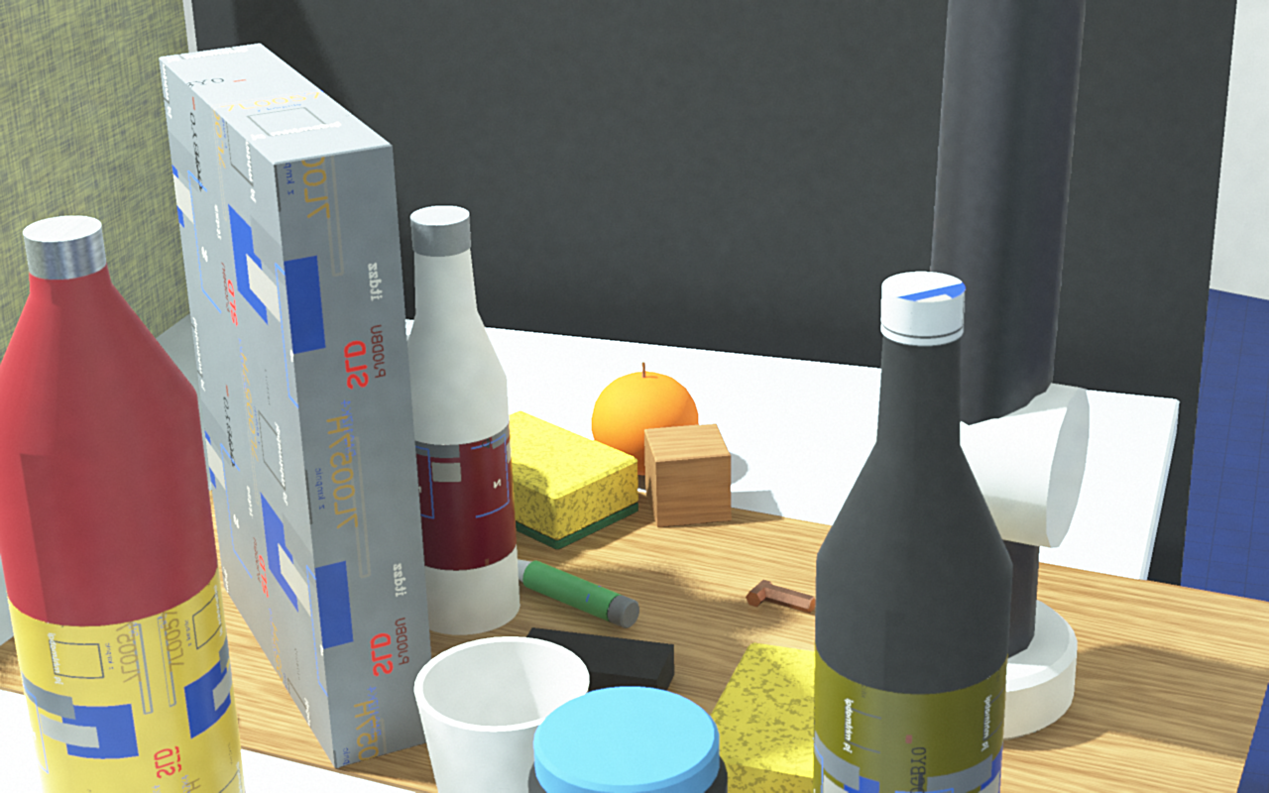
Find the distance between the cube at pixel (x=688, y=475) and the camera.
Options: 208.0 centimeters | 41.3 centimeters | 70.8 centimeters | 121.3 centimeters
121.3 centimeters
Find the distance between the point at (x=535, y=709) and the camera.
Options: 94.2 centimeters | 63.9 centimeters | 139.0 centimeters
94.2 centimeters
Find the distance between the sponge at pixel (x=567, y=482) and the camera.
Options: 120.2 centimeters | 66.5 centimeters | 217.3 centimeters
120.2 centimeters
Find the distance between the hex key at pixel (x=780, y=597) and the camera.
Options: 214.9 centimeters | 771.5 centimeters | 407.1 centimeters | 113.4 centimeters
113.4 centimeters
